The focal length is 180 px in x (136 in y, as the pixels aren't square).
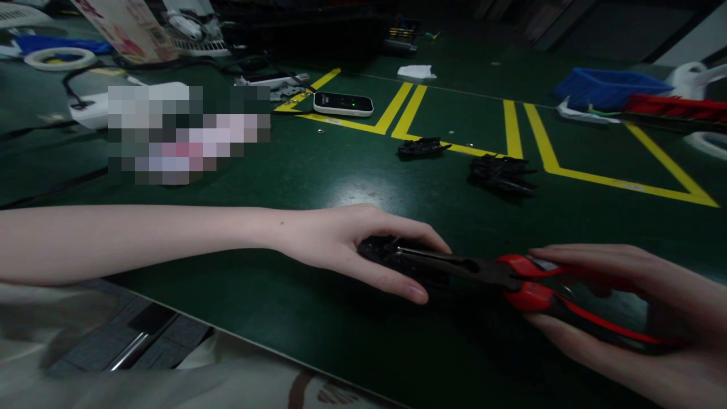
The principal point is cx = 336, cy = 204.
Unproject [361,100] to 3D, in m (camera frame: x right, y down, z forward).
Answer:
(0.042, -0.236, 0.312)

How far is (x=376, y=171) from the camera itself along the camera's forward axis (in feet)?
0.763

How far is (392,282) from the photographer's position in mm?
107

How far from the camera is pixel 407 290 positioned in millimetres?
104

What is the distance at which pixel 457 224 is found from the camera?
188 millimetres

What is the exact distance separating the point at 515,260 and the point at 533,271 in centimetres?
1.0

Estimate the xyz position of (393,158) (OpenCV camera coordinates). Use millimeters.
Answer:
(77, -83, 251)

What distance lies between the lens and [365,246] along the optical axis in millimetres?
122

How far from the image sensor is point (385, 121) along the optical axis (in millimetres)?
307

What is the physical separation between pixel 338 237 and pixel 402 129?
0.279 metres

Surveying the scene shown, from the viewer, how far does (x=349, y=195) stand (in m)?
0.206

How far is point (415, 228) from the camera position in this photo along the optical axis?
12.3cm

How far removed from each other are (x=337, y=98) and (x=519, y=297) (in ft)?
1.242

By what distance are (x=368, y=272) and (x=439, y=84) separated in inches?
22.33

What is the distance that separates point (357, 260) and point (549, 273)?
11.5cm

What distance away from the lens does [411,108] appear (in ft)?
1.111

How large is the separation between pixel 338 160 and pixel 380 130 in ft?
0.375

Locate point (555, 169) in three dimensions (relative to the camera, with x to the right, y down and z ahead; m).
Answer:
(0.301, -0.063, 0.251)
